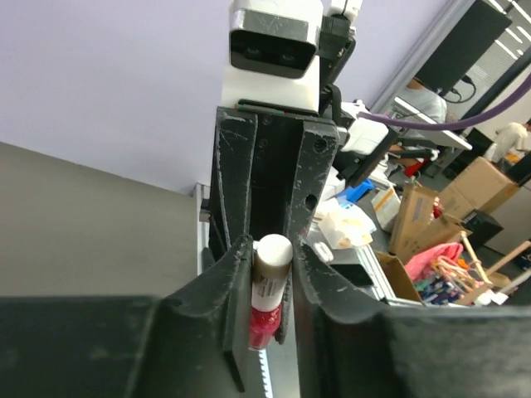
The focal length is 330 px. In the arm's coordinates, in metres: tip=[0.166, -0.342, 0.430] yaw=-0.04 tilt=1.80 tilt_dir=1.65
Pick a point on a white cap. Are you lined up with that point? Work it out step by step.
White cap: at (272, 259)
Spot straight below the gripper: below the picture
Gap right in the picture: about -0.010 m
Gap up in the picture: about -0.032 m (as if seen from straight overhead; perspective puts the point's pixel above the landing spot)
Picture right, in the arm's axes = (cos(yaw), sin(yaw)) = (cos(-0.04), sin(-0.04)) = (0.999, -0.040)
Picture up, in the arm's axes = (-sin(yaw), cos(yaw)) = (0.040, 0.999)
Move = gap right * picture right + gap up * picture up = -0.010 * (0.999, -0.040) + (-0.032) * (0.040, 0.999) = (-0.011, -0.032) m
New position = tip + move = (0.166, -0.342) + (-0.011, -0.032) = (0.155, -0.374) m
Distance to move = sqrt((-0.011)^2 + (-0.032)^2) = 0.034 m
Lined up (within 0.02 m)? 0.034 >= 0.02, so no
